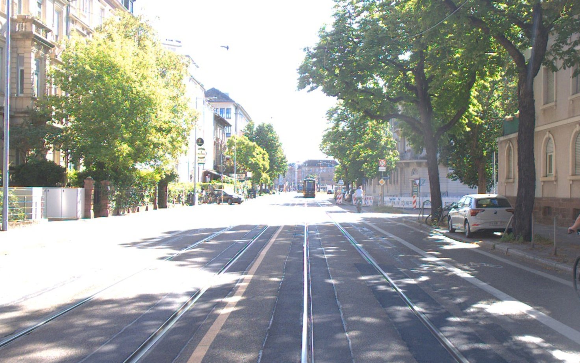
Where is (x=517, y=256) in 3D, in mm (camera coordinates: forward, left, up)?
(15944, -5771, -1810)

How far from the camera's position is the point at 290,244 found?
17744mm

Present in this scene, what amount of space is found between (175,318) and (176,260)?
19.2 feet

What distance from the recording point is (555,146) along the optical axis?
2640cm

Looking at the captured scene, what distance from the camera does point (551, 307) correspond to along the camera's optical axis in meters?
8.56

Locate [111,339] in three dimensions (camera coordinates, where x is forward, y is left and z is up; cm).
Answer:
(656, 183, -154)

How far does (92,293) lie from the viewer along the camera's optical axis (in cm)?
932

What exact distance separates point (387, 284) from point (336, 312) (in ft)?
8.98

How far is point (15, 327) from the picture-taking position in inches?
281

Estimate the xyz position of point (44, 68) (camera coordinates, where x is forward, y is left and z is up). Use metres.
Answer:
(35.80, 13.68, 6.00)

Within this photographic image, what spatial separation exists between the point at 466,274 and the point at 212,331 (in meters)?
6.55

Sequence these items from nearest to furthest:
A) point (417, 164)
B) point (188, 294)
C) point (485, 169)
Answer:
point (188, 294) < point (485, 169) < point (417, 164)

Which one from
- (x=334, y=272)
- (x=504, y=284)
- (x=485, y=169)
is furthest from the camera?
(x=485, y=169)

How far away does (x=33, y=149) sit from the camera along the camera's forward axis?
36634 millimetres

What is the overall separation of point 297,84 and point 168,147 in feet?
32.1

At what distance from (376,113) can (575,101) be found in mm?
11065

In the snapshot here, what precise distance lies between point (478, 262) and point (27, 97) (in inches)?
1079

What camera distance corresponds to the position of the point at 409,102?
1211 inches

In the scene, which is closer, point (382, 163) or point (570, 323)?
point (570, 323)

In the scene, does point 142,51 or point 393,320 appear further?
point 142,51

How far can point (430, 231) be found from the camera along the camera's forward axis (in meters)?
25.4

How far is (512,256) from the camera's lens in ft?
52.4

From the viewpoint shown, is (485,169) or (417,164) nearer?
(485,169)
